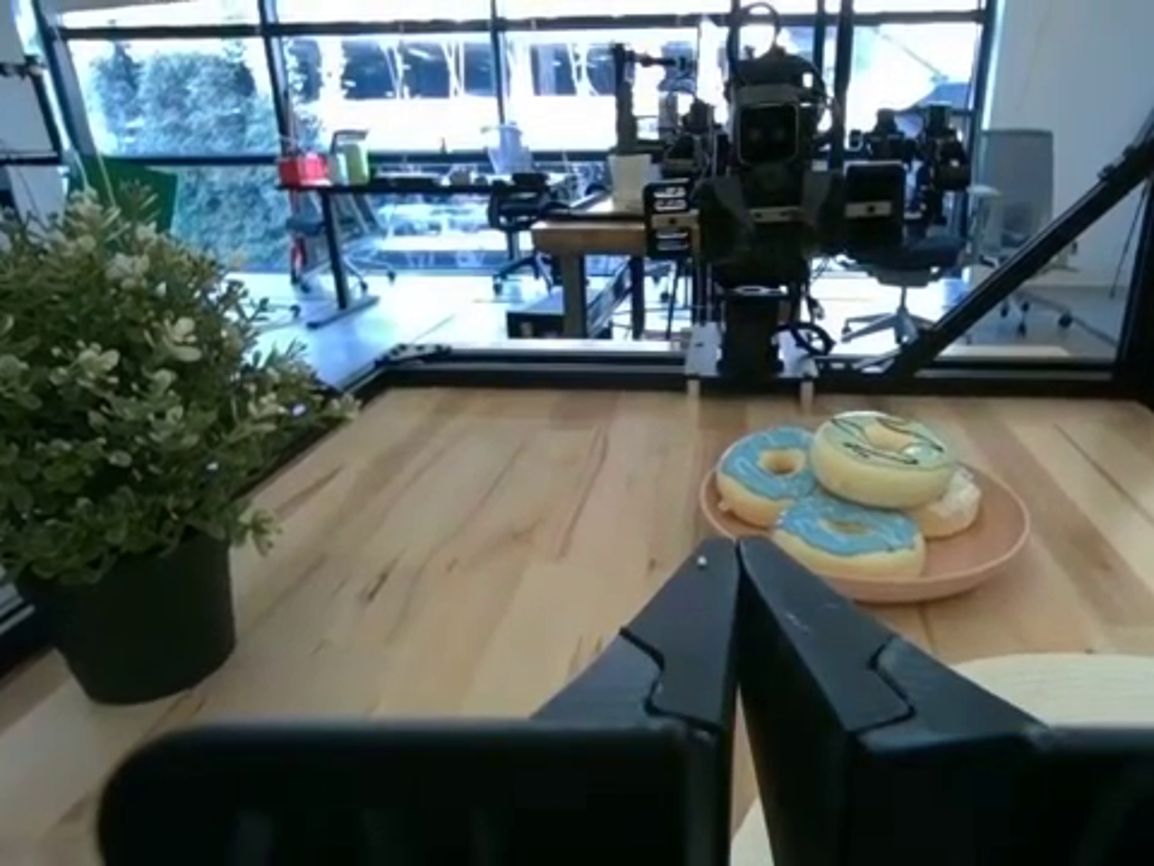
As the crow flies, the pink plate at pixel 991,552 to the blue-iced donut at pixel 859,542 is 9.2cm.
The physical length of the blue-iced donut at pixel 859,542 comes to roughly 7.8cm.
